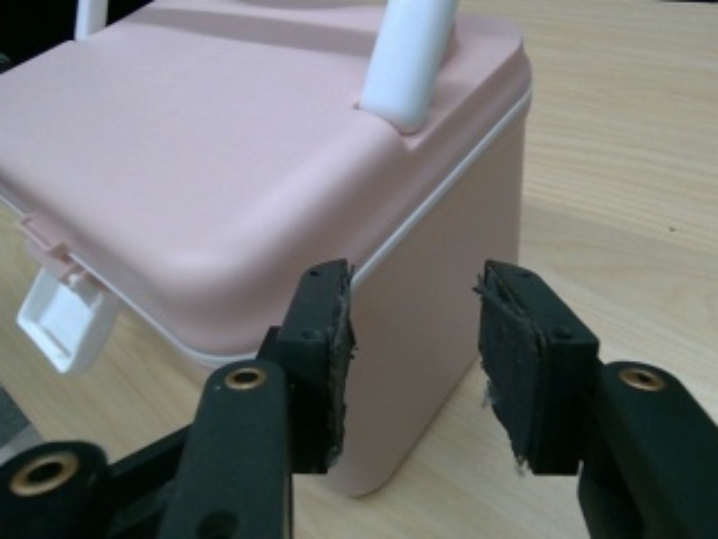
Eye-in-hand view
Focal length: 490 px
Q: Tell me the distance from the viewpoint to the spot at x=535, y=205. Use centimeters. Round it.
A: That's 31 cm.
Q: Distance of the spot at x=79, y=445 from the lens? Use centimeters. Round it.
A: The camera is 6 cm from the spot at x=79, y=445.
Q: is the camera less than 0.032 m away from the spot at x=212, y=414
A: No
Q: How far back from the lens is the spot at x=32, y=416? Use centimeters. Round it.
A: Roughly 29 cm.
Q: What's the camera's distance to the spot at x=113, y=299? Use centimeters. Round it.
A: 17 cm.
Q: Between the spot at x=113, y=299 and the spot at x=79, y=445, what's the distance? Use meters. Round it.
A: About 0.12 m, straight-line.
